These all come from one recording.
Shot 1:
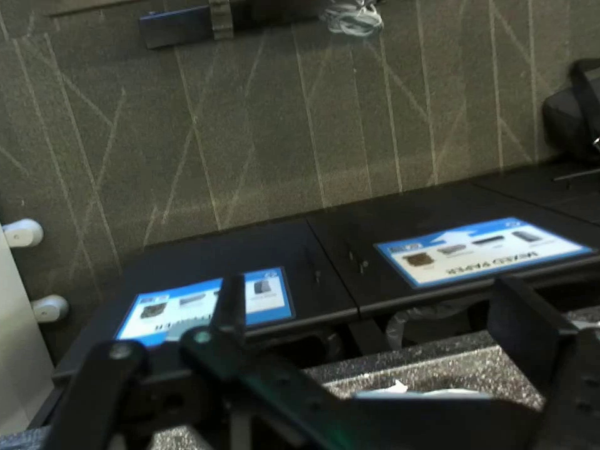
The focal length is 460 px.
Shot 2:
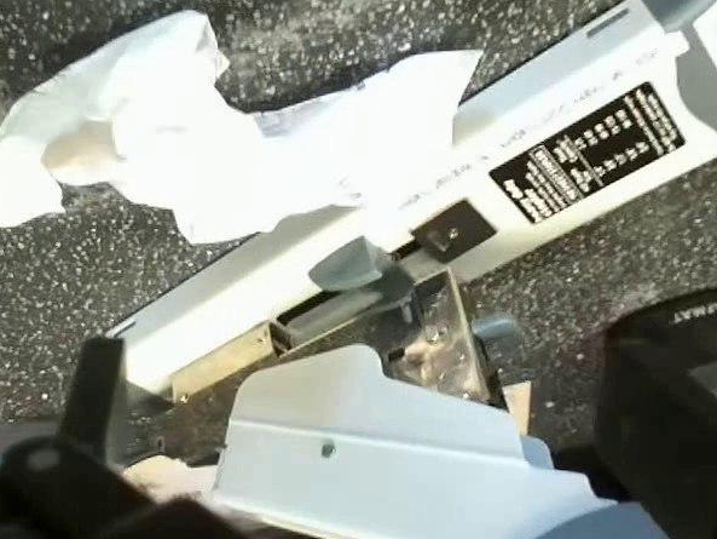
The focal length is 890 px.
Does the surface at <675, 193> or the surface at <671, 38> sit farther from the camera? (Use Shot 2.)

the surface at <675, 193>

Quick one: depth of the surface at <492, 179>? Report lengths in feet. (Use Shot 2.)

1.2 feet

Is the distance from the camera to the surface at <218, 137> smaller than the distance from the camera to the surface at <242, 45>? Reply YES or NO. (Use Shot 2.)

YES

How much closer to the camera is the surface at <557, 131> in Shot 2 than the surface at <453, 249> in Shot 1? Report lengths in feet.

1.6 feet

